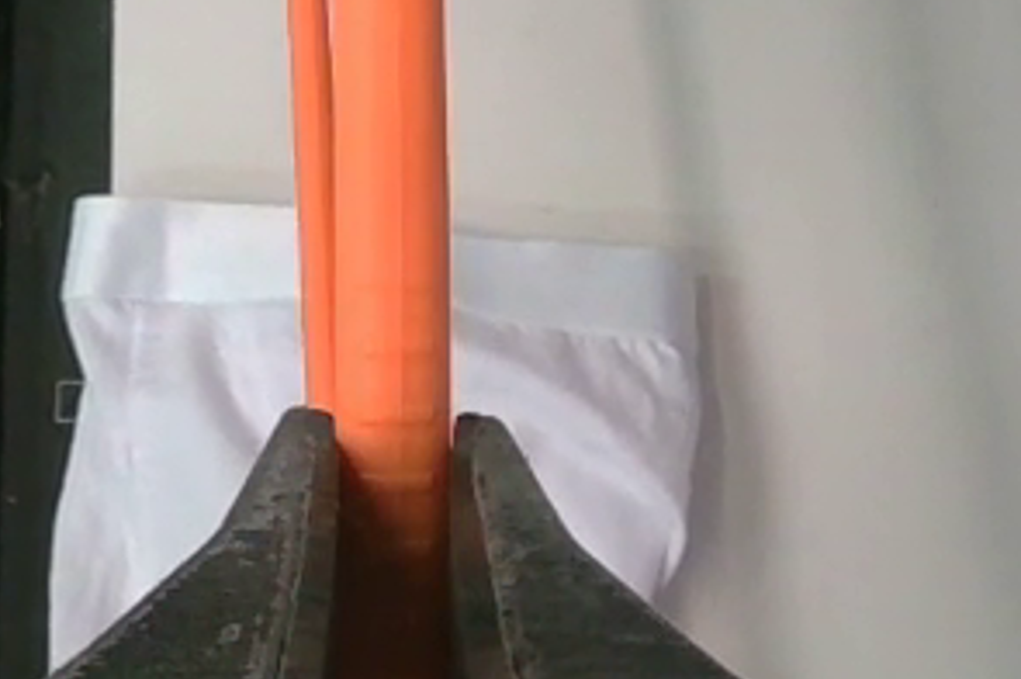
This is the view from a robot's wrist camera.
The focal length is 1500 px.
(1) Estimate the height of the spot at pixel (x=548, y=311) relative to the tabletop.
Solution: Its height is 1.0 inches.
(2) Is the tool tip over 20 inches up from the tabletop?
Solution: no
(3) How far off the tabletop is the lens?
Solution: It's 16.6 inches up.
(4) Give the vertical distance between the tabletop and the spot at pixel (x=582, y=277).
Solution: Its height is 0.9 inches.
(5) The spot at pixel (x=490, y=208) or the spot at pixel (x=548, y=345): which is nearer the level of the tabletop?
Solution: The spot at pixel (x=490, y=208) is lower.
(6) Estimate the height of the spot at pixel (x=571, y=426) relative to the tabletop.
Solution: Its height is 1.3 inches.
